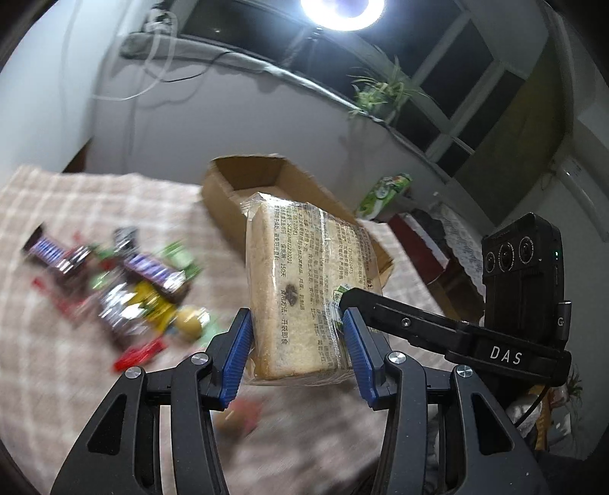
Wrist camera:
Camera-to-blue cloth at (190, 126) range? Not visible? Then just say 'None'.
None
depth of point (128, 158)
The camera is 540 millimetres from point (128, 158).
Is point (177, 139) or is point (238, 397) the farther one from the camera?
Point (177, 139) is deeper.
